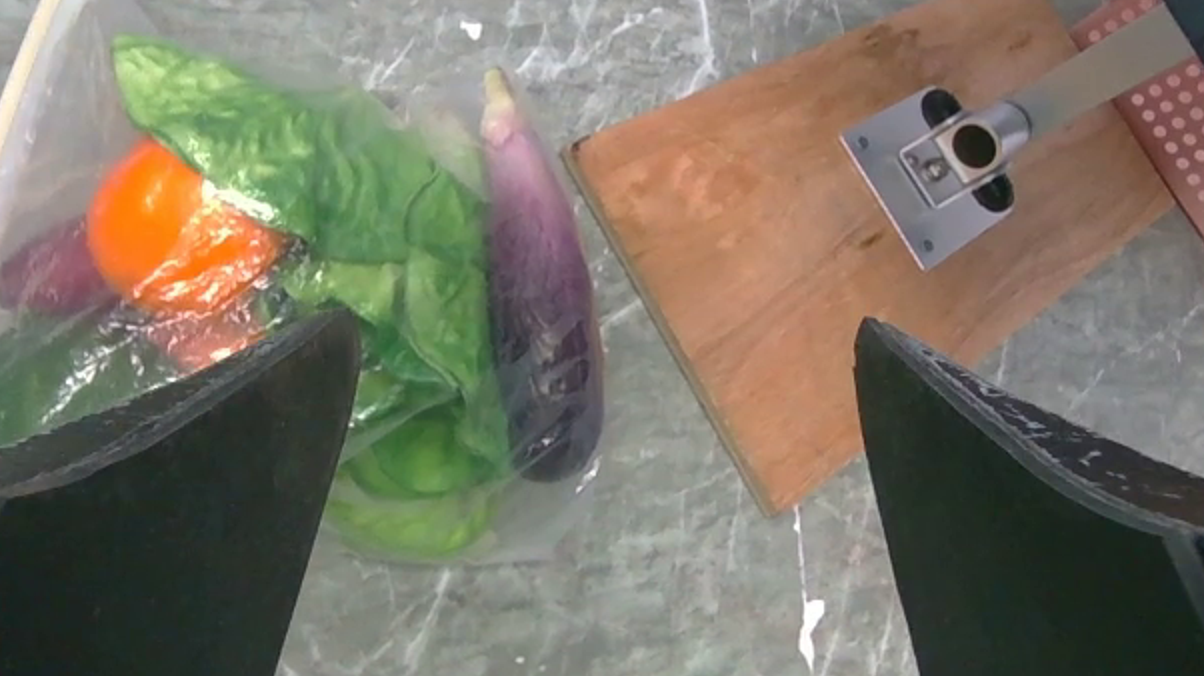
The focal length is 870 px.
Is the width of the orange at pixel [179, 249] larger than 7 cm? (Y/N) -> N
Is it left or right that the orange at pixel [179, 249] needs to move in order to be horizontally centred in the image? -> right
